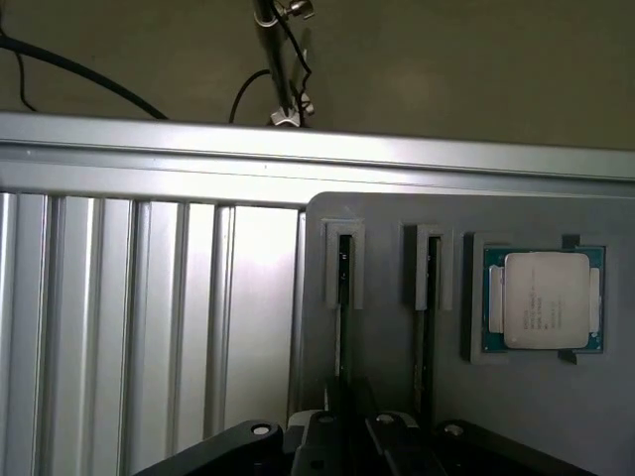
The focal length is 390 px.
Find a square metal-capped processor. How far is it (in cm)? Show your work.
Pixel: (546, 301)
Opposite edges: (546, 252), (546, 348)
Span in pixels = 348 - 252 = 96 px
Physical span ≈ 4.2 cm
Distance = focal length · physical span / span in pixels = 390 · 4.2 / 96 = 17.1 cm
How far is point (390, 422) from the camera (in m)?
0.107
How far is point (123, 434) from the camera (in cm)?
18.6
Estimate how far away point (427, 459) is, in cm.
8.6
